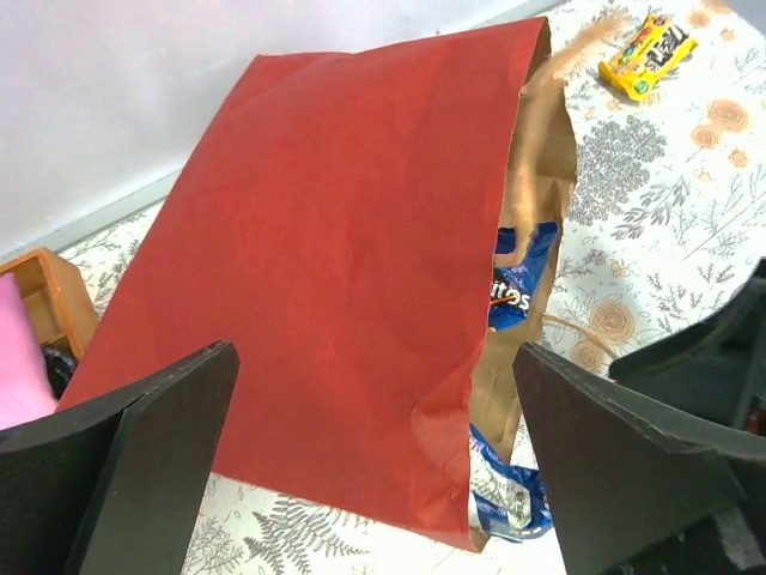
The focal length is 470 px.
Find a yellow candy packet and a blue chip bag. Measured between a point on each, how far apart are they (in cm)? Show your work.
Yellow candy packet: at (661, 44), depth ~ 49.9 cm
Blue chip bag: at (515, 284), depth ~ 32.4 cm
Difference across the image ~ 33.7 cm
Depth difference = 49.9 - 32.4 = 17.5 cm
Distance = sqrt(difference across the image**2 + depth difference**2) = sqrt(33.7**2 + 17.5**2) = 38.0 cm
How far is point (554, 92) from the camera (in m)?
0.288
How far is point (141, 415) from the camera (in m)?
0.091
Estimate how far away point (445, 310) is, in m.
0.194
